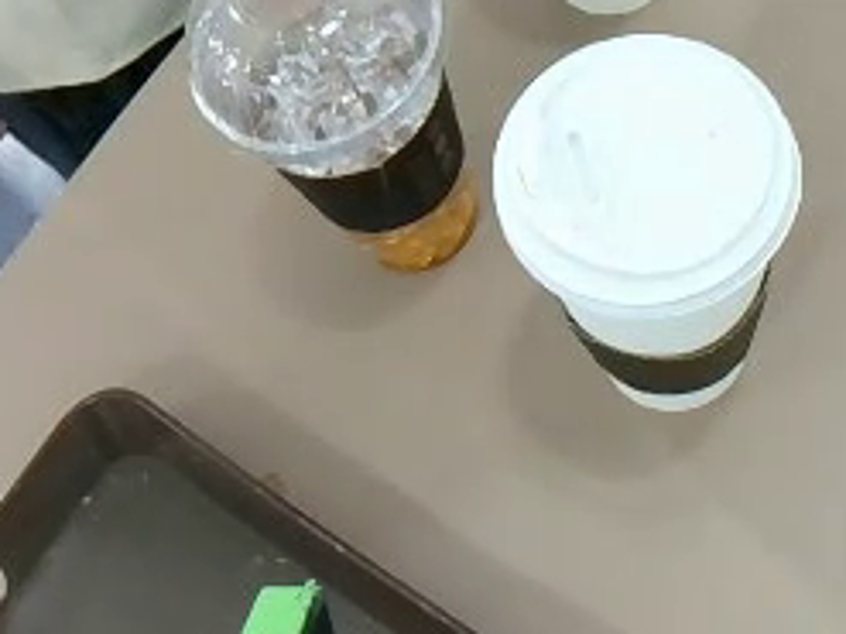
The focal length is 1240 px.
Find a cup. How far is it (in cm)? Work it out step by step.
Position in the image: (649, 152)
Edges: (555, 292), (784, 118)
Apparent span = √((784 - 555)² + (292 - 118)²) = 288 px
Physical span ≈ 8.5 cm
Distance from the camera = focal length · physical span / apparent span = 1240 · 8.5 / 288 = 36.6 cm
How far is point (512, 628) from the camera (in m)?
0.468
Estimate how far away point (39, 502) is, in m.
0.509
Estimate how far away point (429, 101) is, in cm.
42.9
